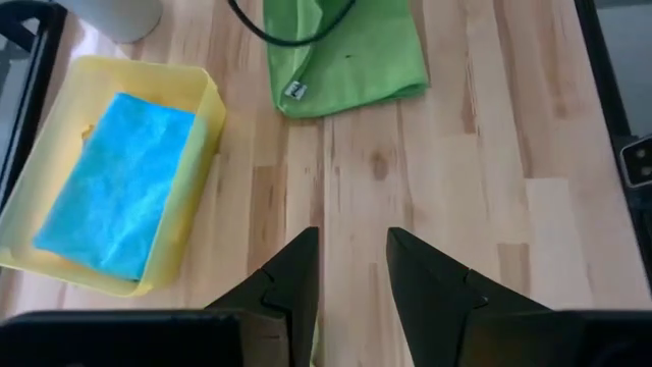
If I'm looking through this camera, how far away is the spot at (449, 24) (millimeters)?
421mm
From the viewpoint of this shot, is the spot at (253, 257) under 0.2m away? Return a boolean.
false
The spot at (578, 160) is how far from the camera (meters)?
0.356m
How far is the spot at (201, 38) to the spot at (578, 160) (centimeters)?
50.3cm
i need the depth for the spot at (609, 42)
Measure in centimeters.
38.7cm
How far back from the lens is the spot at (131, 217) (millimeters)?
369mm
